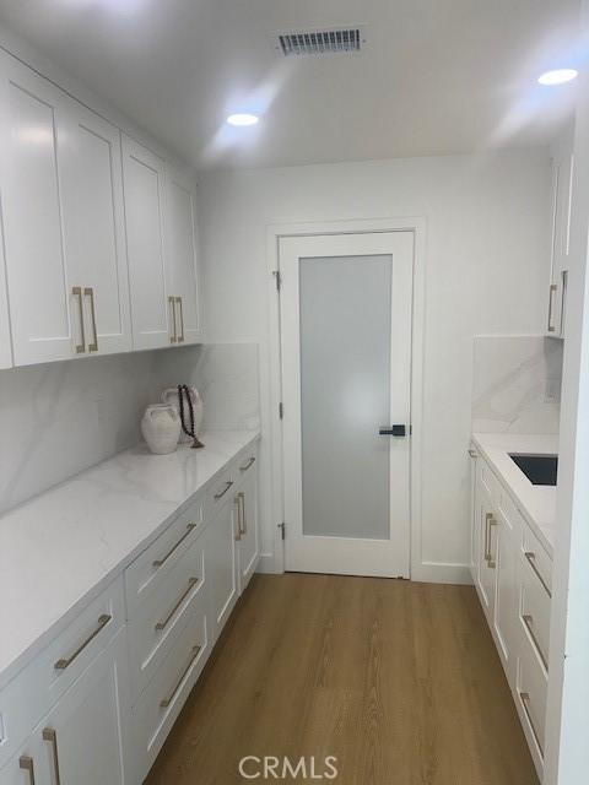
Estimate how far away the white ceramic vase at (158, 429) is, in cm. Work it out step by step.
Edges: (161, 403), (161, 454)
True span ≈ 26.1 cm
Span in the image = 454 - 403 = 51 px
Focal length ≈ 540 px
Distance = focal length × true span / span in the image = 540 × 26.1 / 51 = 276.4 cm
